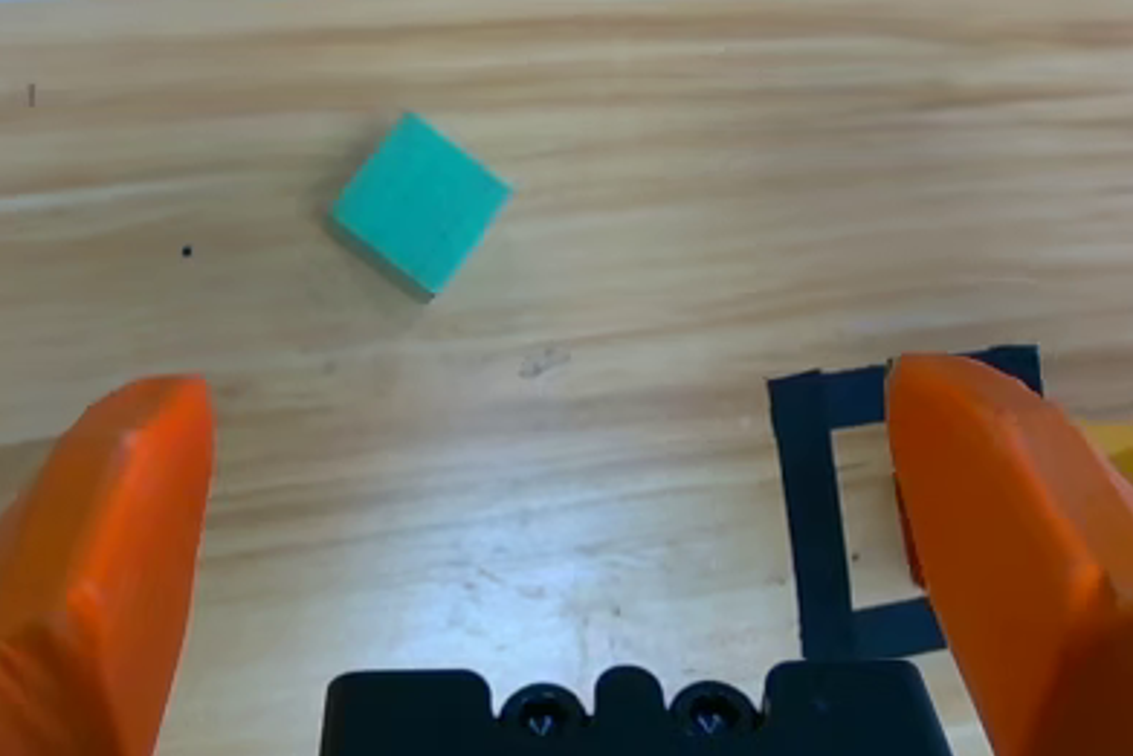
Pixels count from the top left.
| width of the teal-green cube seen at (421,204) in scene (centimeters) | 4 |
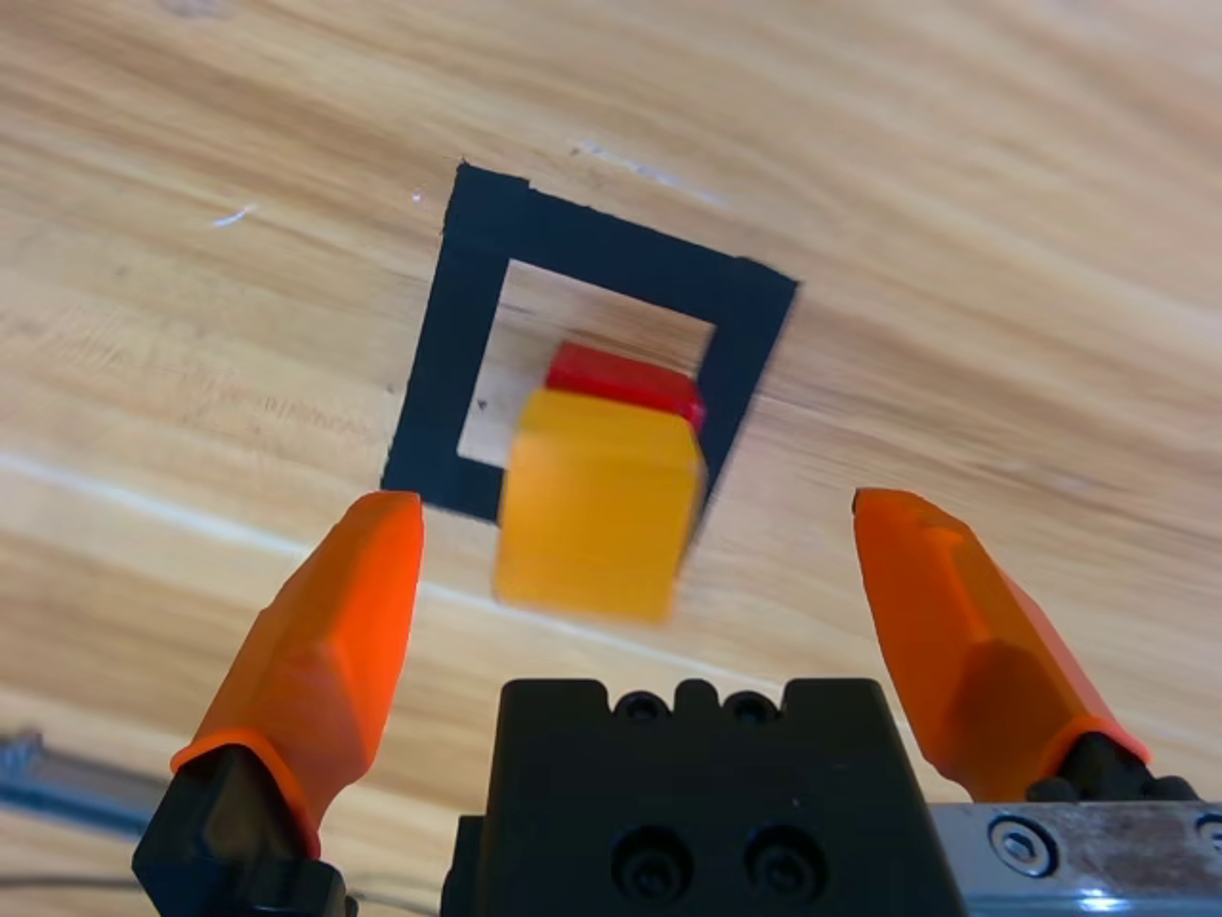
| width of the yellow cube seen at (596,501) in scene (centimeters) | 4 |
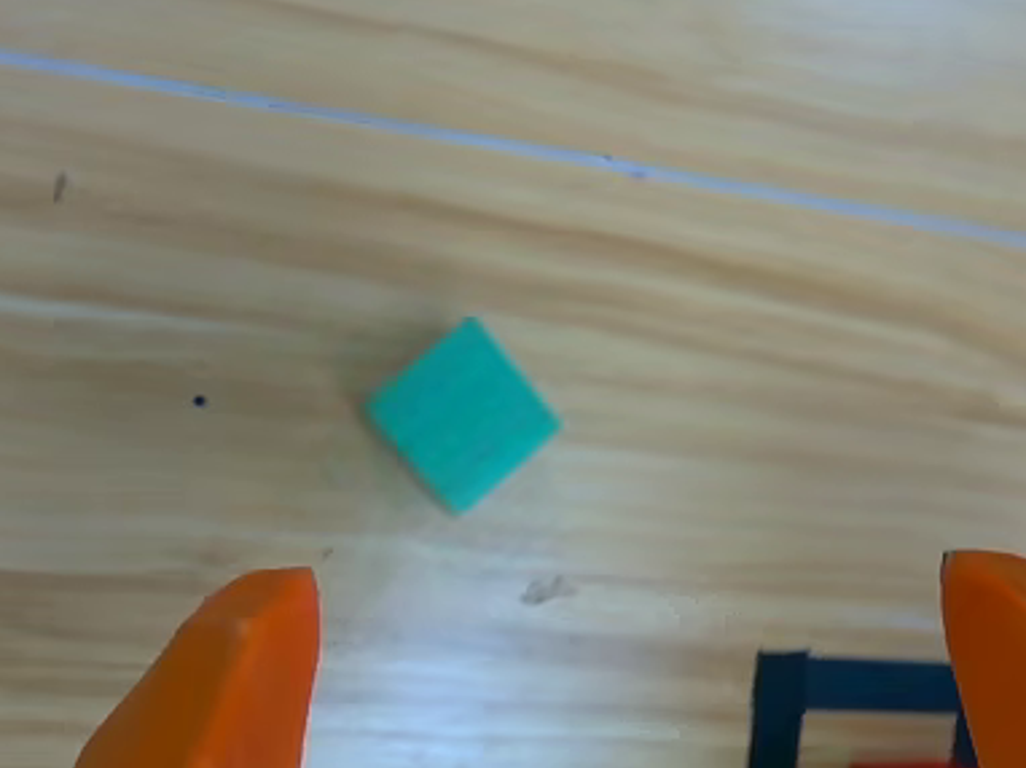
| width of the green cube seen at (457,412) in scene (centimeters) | 4 |
